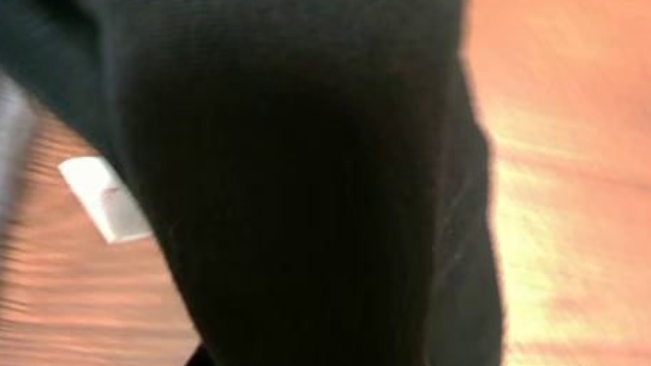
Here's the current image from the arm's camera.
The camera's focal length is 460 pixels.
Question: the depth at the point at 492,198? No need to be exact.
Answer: 31 cm

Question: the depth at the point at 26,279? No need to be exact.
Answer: 29 cm

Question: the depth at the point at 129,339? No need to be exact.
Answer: 29 cm

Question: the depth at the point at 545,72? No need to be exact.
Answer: 32 cm

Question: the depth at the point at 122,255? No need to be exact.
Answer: 29 cm

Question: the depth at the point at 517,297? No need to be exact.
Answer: 30 cm

